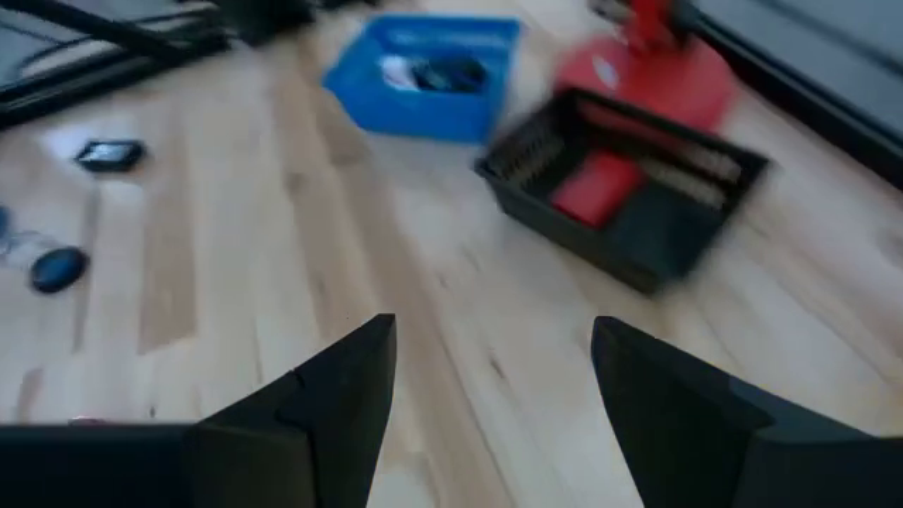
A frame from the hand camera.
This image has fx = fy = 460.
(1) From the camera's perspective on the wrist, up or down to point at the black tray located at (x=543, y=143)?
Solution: up
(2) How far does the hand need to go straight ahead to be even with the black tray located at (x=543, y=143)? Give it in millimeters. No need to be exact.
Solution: around 267 mm
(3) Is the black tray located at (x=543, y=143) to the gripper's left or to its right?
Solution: right
